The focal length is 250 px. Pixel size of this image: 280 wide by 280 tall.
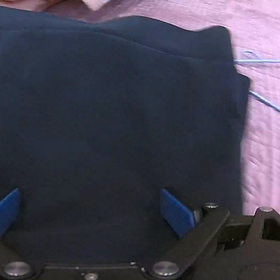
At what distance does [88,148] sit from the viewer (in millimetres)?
136

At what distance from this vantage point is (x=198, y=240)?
7.1cm

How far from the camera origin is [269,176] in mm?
194

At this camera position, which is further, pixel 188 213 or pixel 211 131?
pixel 211 131

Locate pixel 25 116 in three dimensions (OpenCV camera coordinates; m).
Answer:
(-0.063, -0.013, 0.130)

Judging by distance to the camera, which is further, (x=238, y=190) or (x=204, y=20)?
(x=204, y=20)

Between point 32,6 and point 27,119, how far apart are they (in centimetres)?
33.2

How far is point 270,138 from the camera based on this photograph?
22.2cm

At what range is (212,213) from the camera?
0.292 ft

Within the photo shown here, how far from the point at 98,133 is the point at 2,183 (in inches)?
2.37

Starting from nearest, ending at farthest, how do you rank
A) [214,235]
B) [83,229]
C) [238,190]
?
[214,235]
[83,229]
[238,190]

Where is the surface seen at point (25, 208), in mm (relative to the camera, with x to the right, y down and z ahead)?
(-58, 36, 117)

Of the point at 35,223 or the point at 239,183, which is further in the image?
the point at 239,183

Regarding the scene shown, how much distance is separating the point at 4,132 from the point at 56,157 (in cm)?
3.3

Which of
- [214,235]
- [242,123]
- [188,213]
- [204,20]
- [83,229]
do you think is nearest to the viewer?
[214,235]

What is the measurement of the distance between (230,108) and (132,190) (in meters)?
0.100

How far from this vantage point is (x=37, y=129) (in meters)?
0.131

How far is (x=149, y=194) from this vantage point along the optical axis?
136 mm

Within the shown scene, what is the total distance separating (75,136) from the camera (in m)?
0.136

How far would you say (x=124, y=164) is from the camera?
5.49 inches

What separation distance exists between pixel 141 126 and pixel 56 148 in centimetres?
5.1

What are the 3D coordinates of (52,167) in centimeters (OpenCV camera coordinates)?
(-4.6, 1.5, 12.7)
